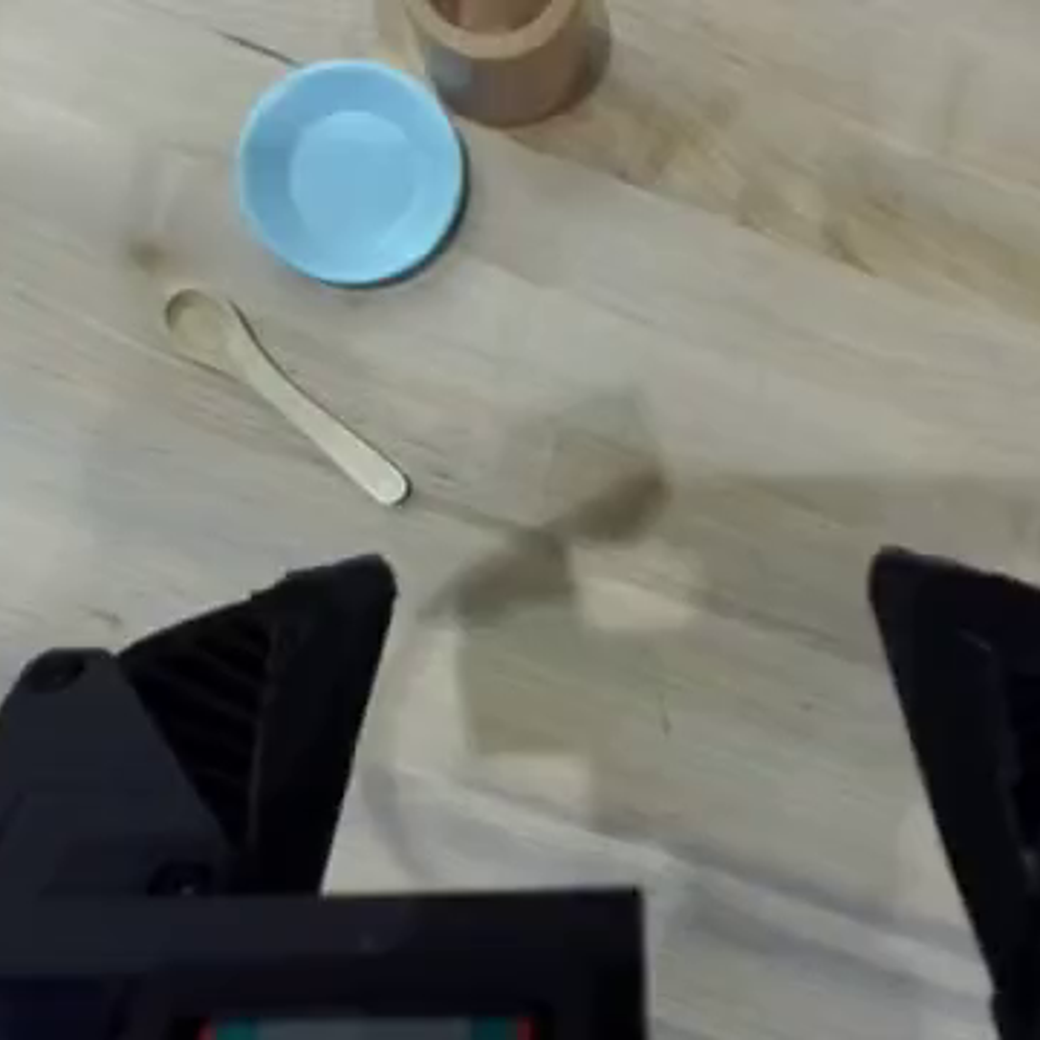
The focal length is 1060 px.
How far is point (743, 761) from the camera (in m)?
0.39
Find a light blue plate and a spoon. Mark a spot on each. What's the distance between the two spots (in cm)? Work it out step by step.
Light blue plate: pixel (351, 148), depth ≈ 38.1 cm
Spoon: pixel (209, 327), depth ≈ 38.1 cm
Offset across the image ≈ 8.2 cm
Depth offset = 38.1 - 38.1 = 0.0 cm
Distance = sqrt(offset across the image^2 + depth offset^2) = sqrt(8.2^2 + 0.0^2) = 8.2 cm
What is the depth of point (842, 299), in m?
0.39
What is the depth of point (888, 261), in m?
0.39
